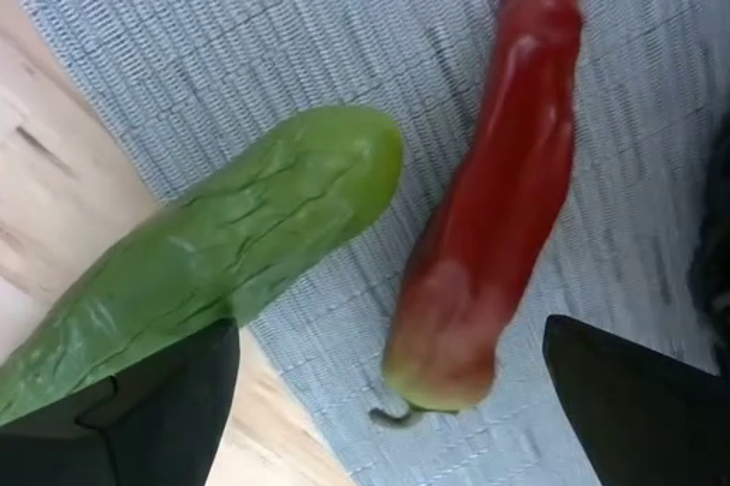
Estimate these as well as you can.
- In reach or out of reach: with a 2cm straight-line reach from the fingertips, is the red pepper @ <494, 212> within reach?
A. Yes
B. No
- B
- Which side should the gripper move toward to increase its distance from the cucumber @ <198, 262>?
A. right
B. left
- A
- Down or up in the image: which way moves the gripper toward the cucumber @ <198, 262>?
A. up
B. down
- A
